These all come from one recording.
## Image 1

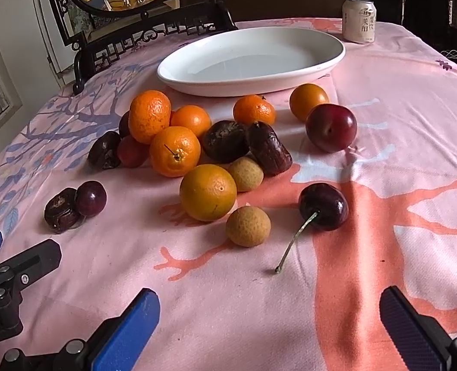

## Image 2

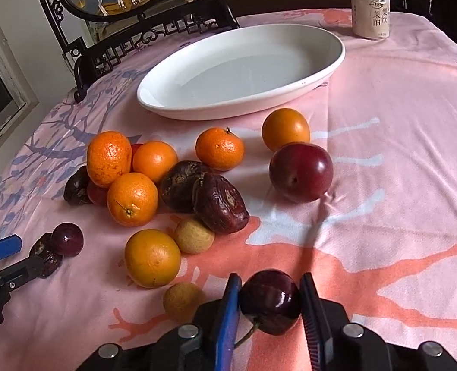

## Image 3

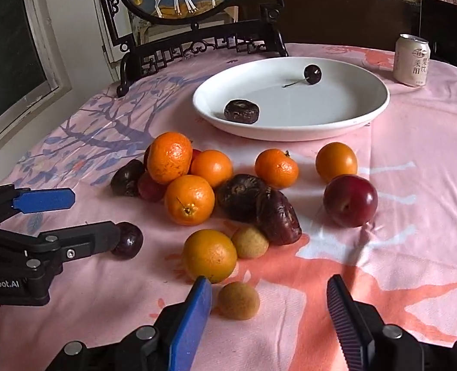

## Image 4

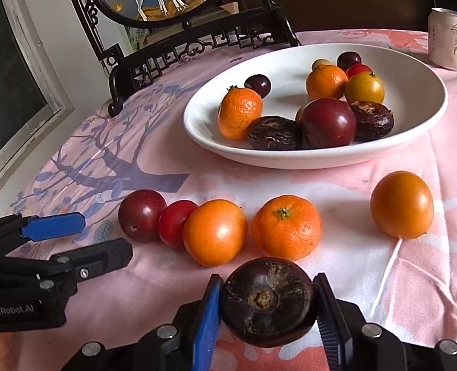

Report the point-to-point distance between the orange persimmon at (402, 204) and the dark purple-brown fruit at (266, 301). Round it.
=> 8 cm.
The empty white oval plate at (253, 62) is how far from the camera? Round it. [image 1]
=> 36 cm.
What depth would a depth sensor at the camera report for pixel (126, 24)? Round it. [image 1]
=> 119 cm.
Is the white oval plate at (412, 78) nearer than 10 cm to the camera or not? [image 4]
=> No.
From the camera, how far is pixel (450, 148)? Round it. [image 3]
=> 22 cm.
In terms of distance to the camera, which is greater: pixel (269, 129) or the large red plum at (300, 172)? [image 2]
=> Pixel (269, 129).
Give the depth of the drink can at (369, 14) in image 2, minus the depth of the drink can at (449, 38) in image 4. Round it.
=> 9 cm.
